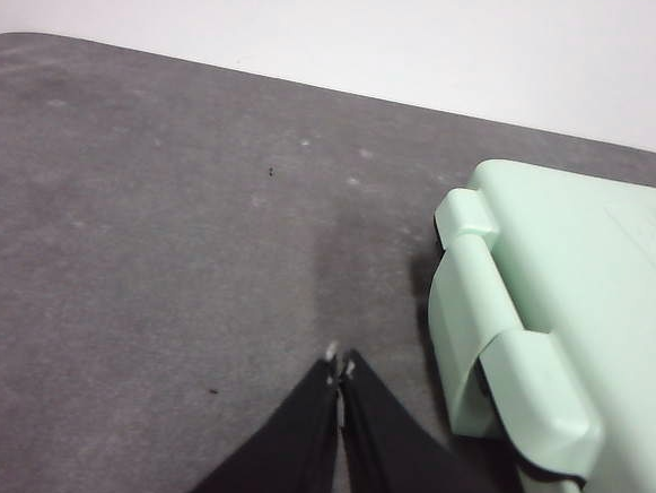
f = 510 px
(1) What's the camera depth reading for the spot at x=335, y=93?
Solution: 68.1 cm.
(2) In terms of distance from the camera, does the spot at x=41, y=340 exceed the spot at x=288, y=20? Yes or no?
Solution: No.
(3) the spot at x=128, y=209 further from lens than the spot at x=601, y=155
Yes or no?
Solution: No.
